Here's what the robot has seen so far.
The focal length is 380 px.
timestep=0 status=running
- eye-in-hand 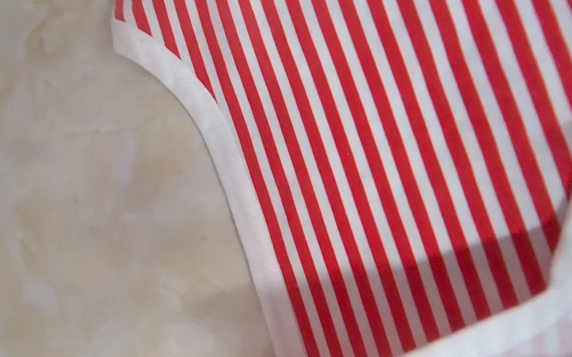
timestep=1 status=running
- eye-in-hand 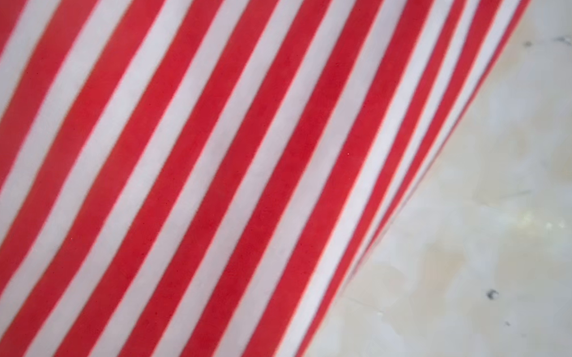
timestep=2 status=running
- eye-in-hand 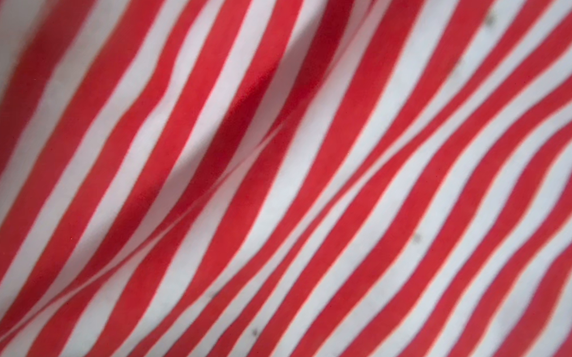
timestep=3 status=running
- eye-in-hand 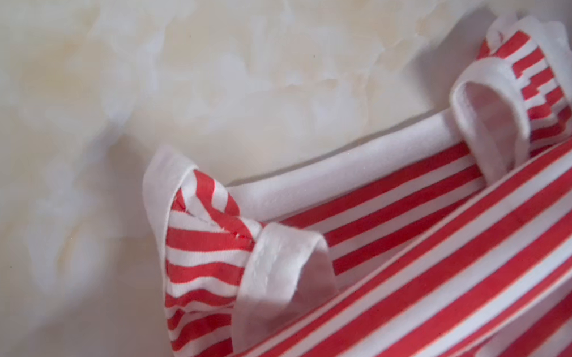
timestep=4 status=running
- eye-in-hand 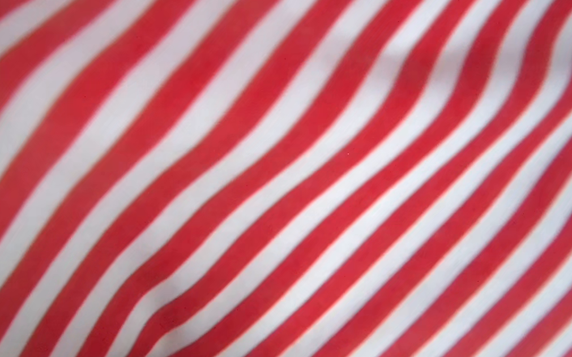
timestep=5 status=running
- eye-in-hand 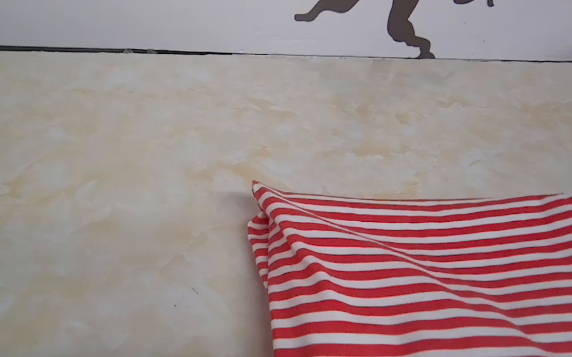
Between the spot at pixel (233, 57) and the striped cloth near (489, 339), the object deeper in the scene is the spot at pixel (233, 57).
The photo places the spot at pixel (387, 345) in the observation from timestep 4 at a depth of 98mm.
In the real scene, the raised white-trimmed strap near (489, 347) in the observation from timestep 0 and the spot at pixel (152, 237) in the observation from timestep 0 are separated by 143mm, point to point.
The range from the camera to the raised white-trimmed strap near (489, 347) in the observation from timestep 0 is 150mm.
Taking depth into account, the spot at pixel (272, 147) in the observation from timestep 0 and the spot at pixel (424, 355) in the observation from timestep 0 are 97mm apart.
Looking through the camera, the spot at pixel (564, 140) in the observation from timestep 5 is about 439mm away.
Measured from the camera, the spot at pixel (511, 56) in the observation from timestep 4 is 85mm away.
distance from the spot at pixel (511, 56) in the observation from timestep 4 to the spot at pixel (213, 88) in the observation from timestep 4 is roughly 58mm
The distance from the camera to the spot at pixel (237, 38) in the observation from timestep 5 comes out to 470mm.
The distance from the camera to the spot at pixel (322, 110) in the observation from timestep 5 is 391mm.
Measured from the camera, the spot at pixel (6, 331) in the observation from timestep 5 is 161mm away.
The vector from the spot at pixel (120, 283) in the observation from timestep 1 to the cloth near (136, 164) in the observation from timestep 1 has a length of 29mm.
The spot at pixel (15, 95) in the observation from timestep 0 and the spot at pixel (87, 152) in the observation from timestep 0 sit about 56mm from each other.
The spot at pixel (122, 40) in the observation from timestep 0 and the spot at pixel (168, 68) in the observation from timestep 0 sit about 28mm from each other.
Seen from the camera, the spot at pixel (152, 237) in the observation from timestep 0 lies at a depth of 173mm.
